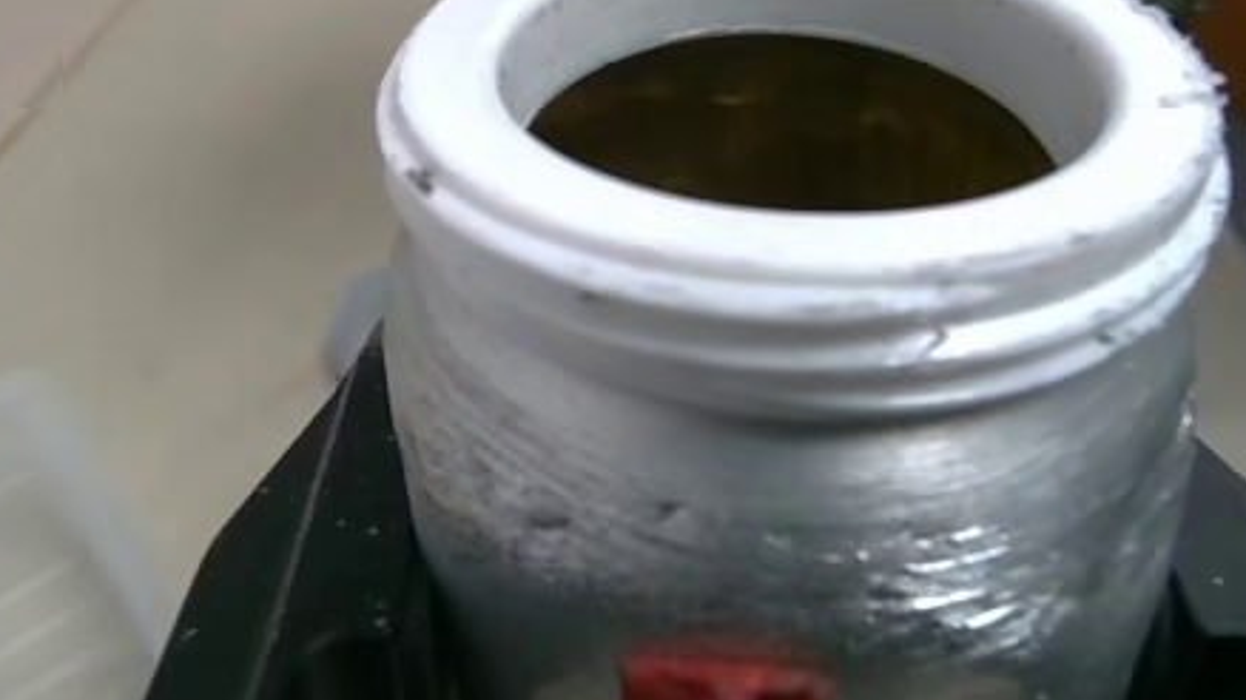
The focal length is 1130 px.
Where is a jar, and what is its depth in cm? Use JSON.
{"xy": [857, 431], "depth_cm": 5.2}
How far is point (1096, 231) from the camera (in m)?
0.05
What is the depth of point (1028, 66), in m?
0.07
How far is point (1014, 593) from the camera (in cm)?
5.6
